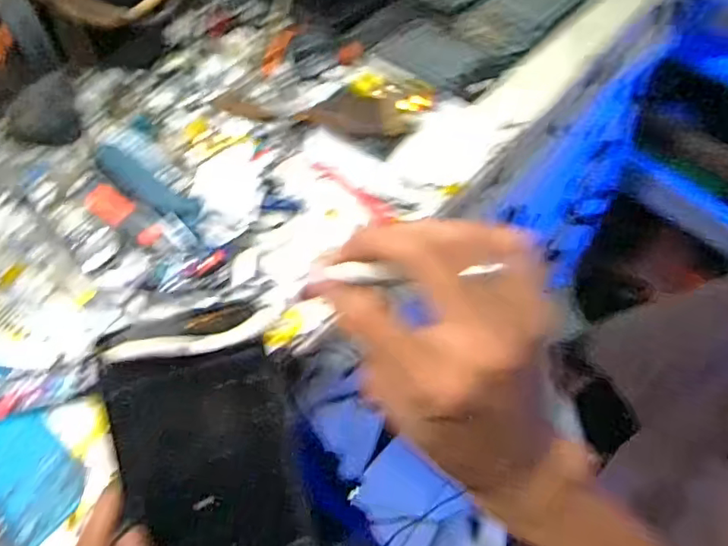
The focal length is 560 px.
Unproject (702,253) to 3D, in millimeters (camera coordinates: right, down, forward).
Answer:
(627, -42, 1159)

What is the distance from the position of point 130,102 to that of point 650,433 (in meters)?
0.972

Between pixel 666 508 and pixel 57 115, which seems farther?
pixel 666 508

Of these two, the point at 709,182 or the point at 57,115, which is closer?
the point at 57,115

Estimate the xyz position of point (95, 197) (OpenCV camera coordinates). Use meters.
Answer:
(-0.218, -0.061, 0.421)

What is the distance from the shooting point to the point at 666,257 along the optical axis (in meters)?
1.229

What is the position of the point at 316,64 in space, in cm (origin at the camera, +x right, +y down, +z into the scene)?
(-4.7, -19.8, 51.6)

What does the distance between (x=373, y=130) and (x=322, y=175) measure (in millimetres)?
67

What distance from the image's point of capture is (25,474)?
307mm

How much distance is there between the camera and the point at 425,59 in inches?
21.36

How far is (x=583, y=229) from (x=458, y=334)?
85.1cm

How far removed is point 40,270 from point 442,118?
1.180 feet

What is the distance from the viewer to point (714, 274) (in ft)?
3.702

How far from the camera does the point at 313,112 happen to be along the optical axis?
48.1 cm

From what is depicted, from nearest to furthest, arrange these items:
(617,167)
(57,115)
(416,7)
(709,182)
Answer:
1. (57,115)
2. (416,7)
3. (617,167)
4. (709,182)

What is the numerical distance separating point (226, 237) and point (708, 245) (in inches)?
41.60

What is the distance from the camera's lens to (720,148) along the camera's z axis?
1.095m

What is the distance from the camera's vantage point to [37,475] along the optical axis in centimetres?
30.8

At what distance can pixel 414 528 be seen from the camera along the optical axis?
3.606ft

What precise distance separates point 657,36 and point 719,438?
58.2 cm

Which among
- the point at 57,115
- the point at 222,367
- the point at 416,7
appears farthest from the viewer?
the point at 416,7

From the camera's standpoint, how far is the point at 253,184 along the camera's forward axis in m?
0.415

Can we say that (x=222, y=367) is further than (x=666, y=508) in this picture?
No
